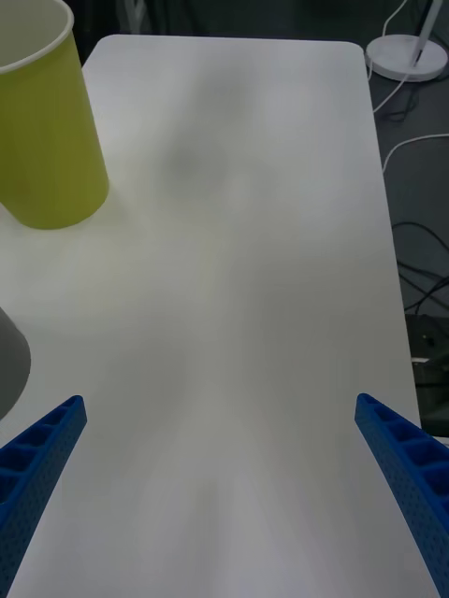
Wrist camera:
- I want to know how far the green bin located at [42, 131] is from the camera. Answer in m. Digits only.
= 0.415
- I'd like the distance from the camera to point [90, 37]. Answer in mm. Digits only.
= 1329
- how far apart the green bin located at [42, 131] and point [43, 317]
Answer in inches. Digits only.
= 8.7
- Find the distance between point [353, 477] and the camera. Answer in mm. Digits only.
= 361
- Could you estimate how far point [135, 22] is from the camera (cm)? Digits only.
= 179.3
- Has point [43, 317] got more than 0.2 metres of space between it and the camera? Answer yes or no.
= Yes.
